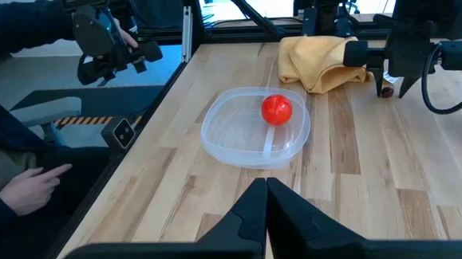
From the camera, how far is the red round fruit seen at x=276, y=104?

45.8 cm

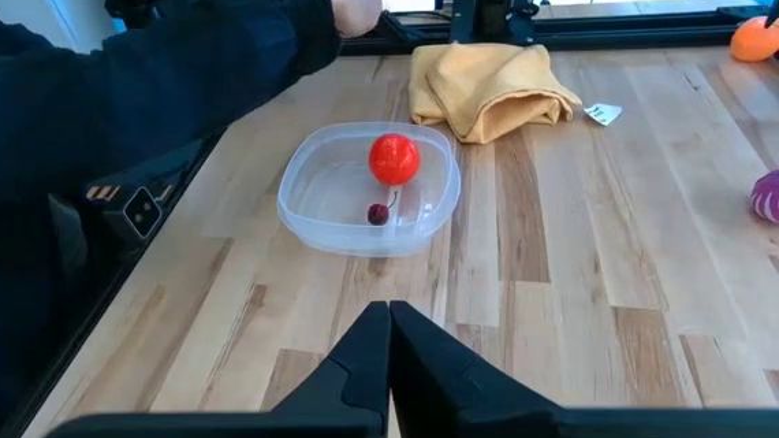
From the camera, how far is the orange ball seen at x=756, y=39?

58.8 cm

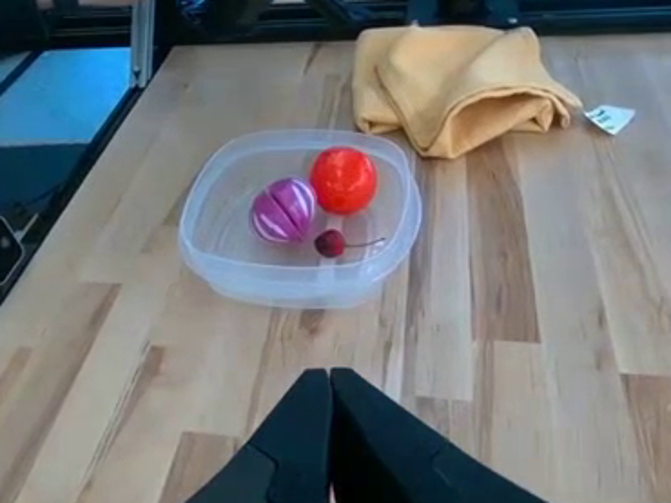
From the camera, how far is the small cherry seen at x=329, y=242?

44.8 cm

